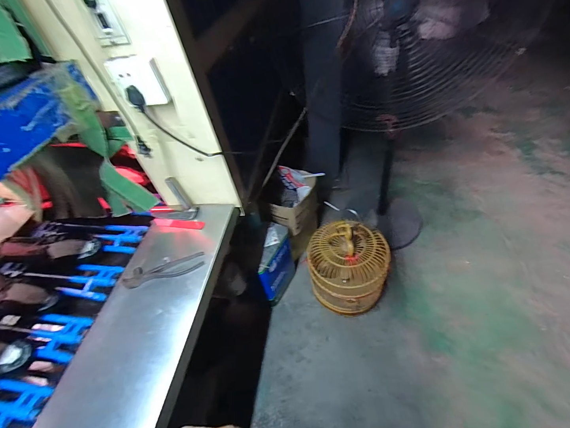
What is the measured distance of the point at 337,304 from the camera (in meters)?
1.190

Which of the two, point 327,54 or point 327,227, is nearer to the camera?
point 327,227

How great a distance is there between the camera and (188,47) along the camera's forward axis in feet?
1.697

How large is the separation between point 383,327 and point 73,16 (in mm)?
1455

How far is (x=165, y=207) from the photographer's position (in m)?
0.834

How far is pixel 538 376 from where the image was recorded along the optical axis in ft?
3.551

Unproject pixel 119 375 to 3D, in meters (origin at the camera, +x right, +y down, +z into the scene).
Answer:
(-0.325, 0.315, 0.534)

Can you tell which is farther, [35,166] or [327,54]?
[327,54]

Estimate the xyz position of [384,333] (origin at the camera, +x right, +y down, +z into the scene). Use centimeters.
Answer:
(46.3, 55.7, 127.0)

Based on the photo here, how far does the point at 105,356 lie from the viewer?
0.559 metres

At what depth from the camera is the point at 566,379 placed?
41.75 inches

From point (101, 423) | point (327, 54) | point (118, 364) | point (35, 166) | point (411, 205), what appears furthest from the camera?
point (411, 205)

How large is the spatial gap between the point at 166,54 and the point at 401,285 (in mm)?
1331

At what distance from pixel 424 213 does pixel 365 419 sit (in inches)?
44.50

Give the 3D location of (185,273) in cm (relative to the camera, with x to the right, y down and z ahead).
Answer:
(-24.7, 14.7, 67.6)

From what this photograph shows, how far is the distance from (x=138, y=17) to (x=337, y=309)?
3.800 feet

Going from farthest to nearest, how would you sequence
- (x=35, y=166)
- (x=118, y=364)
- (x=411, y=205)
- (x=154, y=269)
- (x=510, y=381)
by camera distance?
(x=411, y=205) → (x=510, y=381) → (x=35, y=166) → (x=154, y=269) → (x=118, y=364)

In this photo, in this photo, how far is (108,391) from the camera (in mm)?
513

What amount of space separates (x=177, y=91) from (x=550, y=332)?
164.8 centimetres

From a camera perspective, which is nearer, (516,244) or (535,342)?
(535,342)

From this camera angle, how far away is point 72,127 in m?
0.553

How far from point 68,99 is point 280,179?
2.937 ft

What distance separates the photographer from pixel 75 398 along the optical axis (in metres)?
0.510
